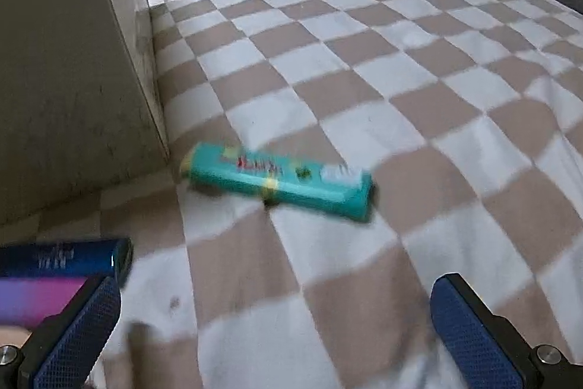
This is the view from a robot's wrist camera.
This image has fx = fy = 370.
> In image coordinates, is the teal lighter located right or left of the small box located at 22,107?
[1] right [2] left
[1] right
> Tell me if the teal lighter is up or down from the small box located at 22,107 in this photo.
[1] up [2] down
[2] down
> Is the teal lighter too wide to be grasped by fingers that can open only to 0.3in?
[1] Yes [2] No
[1] Yes
